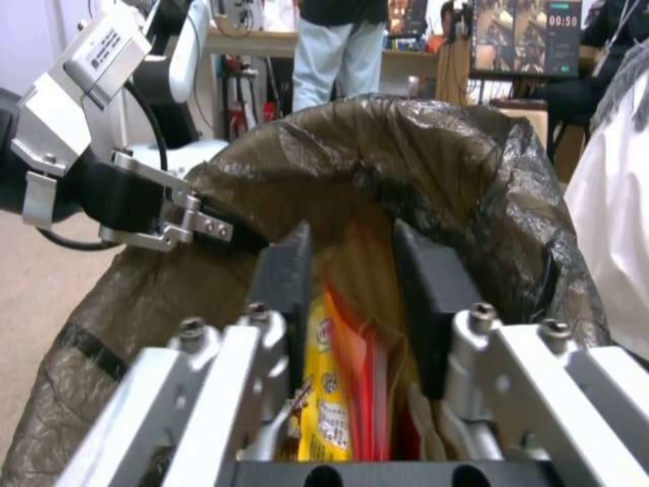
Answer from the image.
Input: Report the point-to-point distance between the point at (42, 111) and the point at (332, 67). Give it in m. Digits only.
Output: 1.41
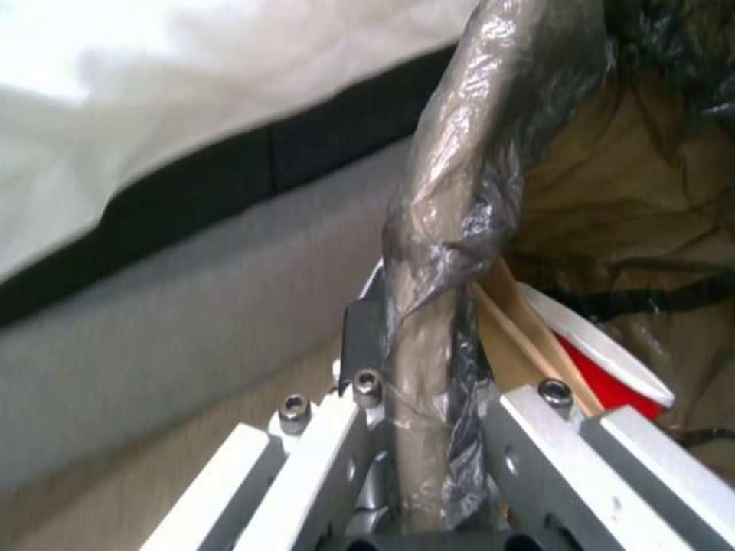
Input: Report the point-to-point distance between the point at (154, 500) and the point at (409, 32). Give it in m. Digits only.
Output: 0.42
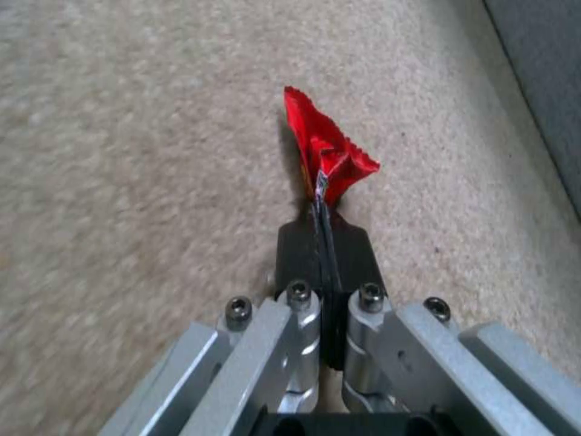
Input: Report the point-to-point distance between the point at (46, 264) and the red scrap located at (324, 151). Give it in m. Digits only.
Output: 0.11
